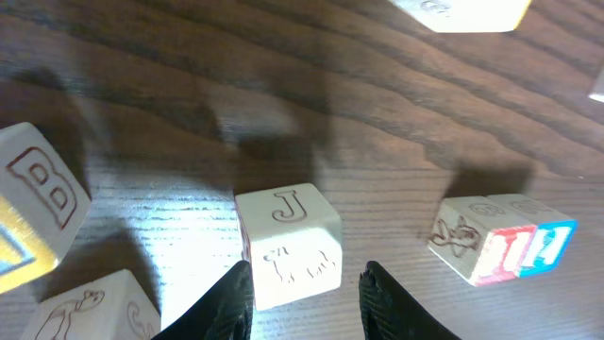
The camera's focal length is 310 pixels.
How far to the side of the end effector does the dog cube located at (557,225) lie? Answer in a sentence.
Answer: Compared with the fingertips, the dog cube located at (557,225) sits off to the side by 4.7 inches to the right.
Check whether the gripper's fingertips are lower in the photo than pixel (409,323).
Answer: No.
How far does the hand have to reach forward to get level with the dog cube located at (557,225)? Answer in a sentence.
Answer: The approach-axis offset between the TCP and the dog cube located at (557,225) is 1.9 inches.
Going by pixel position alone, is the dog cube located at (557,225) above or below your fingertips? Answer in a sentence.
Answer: The dog cube located at (557,225) appears above the fingertips in the photo.
